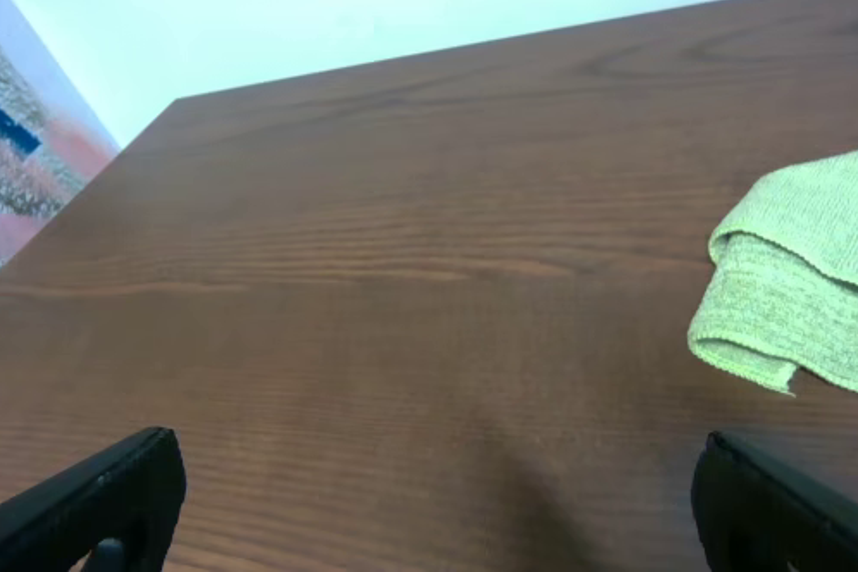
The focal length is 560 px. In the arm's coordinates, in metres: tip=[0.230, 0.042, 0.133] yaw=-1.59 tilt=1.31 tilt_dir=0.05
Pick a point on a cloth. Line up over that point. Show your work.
Cloth: pixel (845, 293)
Spot straight below the gripper: below the image
Offset right in the image: about 0.161 m
Offset up in the image: about 0.134 m
Image right, in the arm's axes = (cos(yaw), sin(yaw)) = (cos(-1.59), sin(-1.59)) = (-0.019, -1.000)
Image up, in the arm's axes = (-sin(yaw), cos(yaw)) = (1.000, -0.019)
Move = offset right * image right + offset up * image up = 0.161 * (-0.019, -1.000) + 0.134 * (1.000, -0.019) = (0.131, -0.164) m
New position = tip + move = (0.230, 0.042) + (0.131, -0.164) = (0.361, -0.122) m
Length of the move = sqrt(0.131^2 + (-0.164)^2) = 0.210 m
Already lined up (within 0.02 m)? 0.210 >= 0.02, so no
